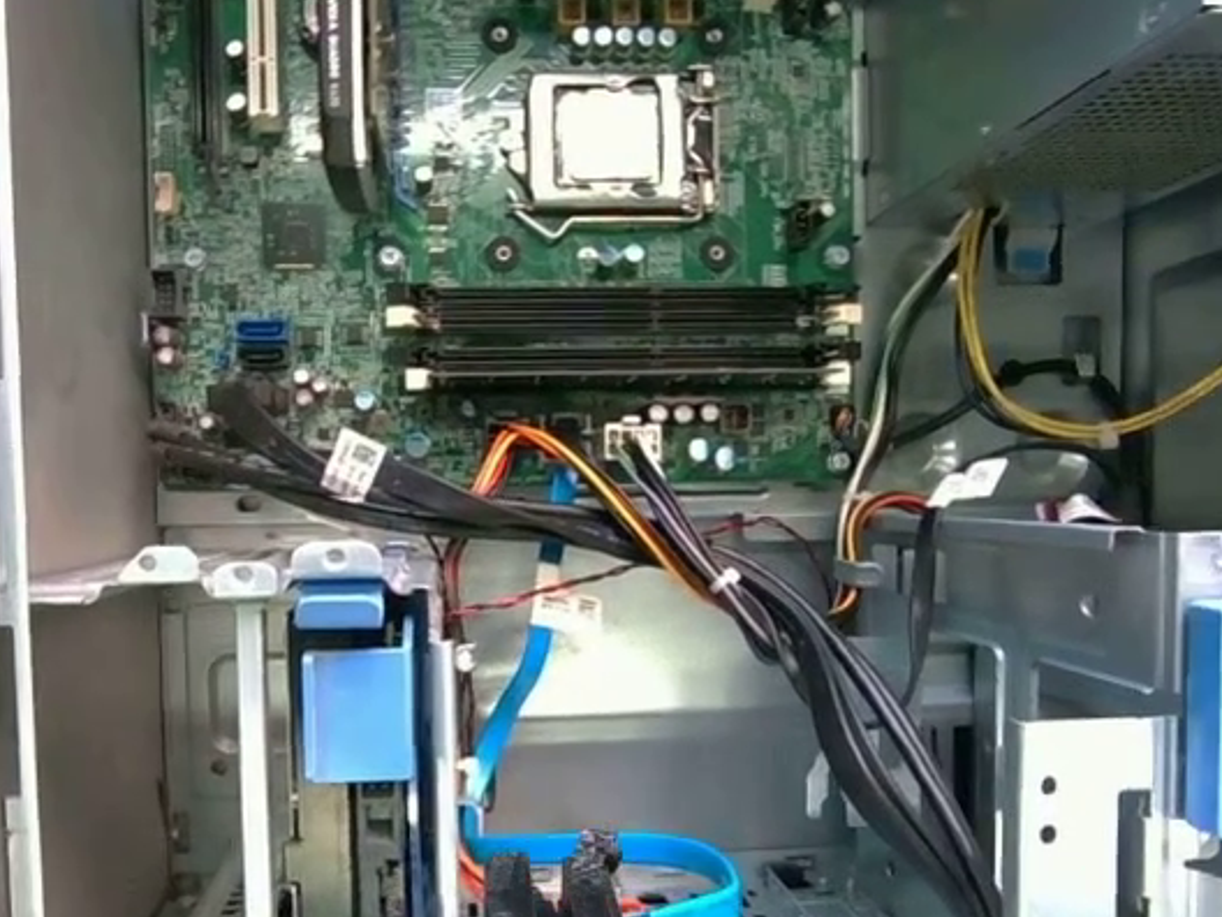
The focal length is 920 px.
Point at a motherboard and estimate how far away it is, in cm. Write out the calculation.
Location: (464, 200)
Endpoints: (153, 228), (852, 228)
Size in pixels = 852 - 153 = 699 px
Physical size: about 24.1 cm
Depth = focal length * physical size / size in pixels = 920 * 24.1 / 699 = 31.7 cm
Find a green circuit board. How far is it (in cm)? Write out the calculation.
Location: (258, 246)
Endpoints: (153, 228), (852, 228)
Size in pixels = 852 - 153 = 699 px
Physical size: about 24.1 cm
Depth = focal length * physical size / size in pixels = 920 * 24.1 / 699 = 31.7 cm
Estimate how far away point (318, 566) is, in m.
0.176
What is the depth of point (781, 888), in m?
0.316
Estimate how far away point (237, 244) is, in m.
0.309
